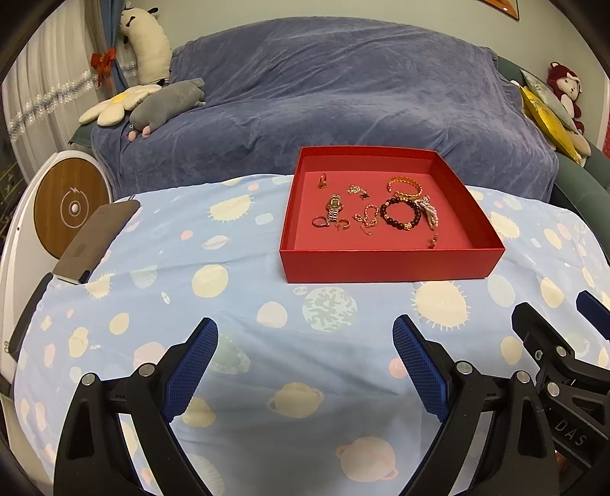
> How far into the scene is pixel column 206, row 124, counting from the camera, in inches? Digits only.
28.7
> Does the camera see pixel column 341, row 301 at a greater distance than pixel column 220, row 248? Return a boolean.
false
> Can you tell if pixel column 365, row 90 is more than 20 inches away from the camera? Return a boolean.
true
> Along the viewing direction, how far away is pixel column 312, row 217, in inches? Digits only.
12.3
